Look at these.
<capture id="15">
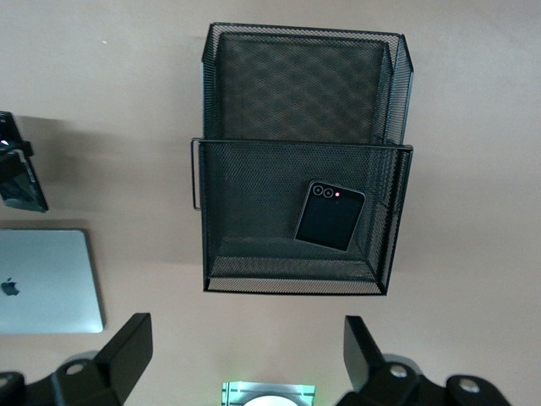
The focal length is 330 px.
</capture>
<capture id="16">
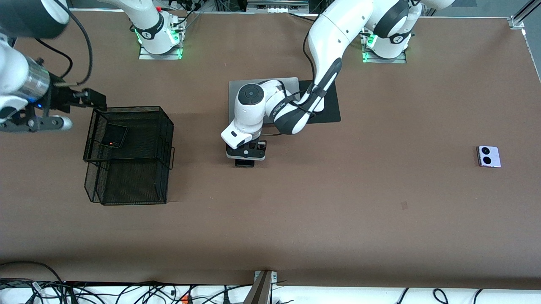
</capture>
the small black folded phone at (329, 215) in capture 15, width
Just about 7.1cm.

